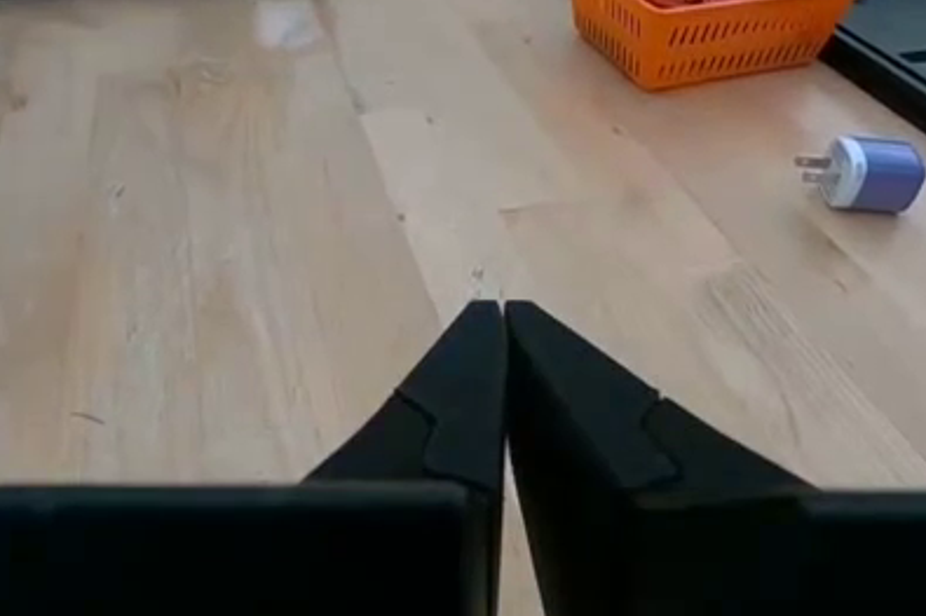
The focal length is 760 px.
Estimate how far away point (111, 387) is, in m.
0.273
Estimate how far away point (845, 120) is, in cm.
42.9
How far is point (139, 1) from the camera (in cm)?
53.3
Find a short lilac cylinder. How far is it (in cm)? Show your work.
Pixel: (875, 176)
Endpoints: (861, 137), (861, 211)
Size in pixels = 211 - 137 = 74 px
Actual size: about 3.5 cm
Distance = focal length * actual size / size in pixels = 760 * 3.5 / 74 = 35.9 cm
